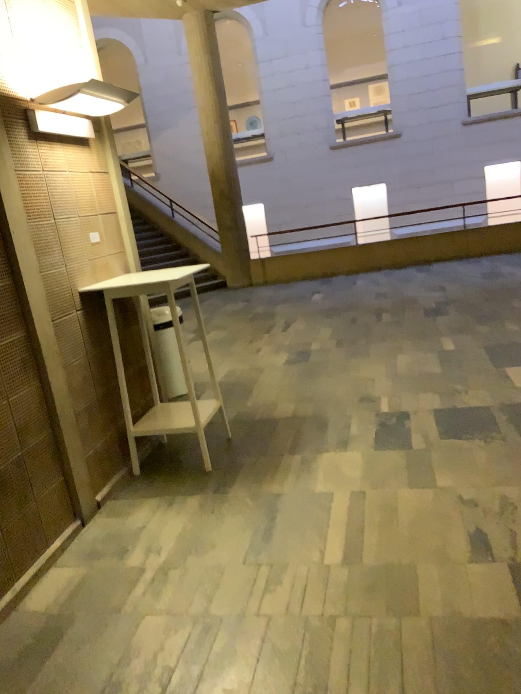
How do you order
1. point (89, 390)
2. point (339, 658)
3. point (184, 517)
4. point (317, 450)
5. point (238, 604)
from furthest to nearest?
point (317, 450), point (89, 390), point (184, 517), point (238, 604), point (339, 658)

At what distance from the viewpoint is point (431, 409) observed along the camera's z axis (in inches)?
151

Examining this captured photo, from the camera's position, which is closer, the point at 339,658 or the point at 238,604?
the point at 339,658

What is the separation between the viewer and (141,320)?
359 cm

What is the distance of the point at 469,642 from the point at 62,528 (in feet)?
6.24

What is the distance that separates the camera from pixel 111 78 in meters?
3.86

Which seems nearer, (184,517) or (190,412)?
(184,517)

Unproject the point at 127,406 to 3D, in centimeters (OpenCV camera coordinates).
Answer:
(-81, 41, 354)

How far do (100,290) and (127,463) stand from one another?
1066 mm

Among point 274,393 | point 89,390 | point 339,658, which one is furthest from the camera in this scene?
point 274,393

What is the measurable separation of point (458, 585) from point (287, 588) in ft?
2.14

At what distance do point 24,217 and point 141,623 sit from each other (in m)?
1.88

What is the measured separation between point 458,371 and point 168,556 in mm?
2760

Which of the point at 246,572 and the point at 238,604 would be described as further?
the point at 246,572

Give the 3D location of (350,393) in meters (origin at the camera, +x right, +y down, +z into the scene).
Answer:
(0.69, 0.41, 4.38)

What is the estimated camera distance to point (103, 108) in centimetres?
311

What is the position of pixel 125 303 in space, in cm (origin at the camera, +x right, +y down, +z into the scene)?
(-82, -22, 352)

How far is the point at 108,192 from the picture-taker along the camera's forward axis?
12.1 feet

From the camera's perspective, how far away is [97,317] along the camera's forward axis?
11.1ft

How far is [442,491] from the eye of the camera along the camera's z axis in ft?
9.27

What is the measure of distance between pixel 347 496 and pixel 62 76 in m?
2.78

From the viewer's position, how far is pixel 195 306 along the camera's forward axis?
3760 millimetres

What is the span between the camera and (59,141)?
3.12 metres
